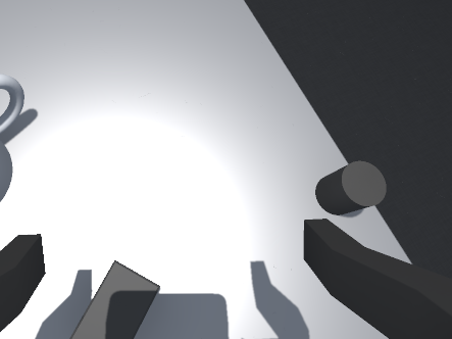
Before grasping the spot at pixel x=82, y=103, what lateral and vertical alignment move is needed in cm? Positive means right and up. [-7.5, +4.3]
Before grasping the block, what lateral and vertical alignment move is needed in cm? Use signs: + is right and up. [-3.7, -8.6]
am i left of the cylinder yes
how much distance between gripper fingers and the spot at pixel x=215, y=233
In cm, please. 15.3
How far is it, along the gripper's heading, from the fingertips to the cylinder in cm? 12.0
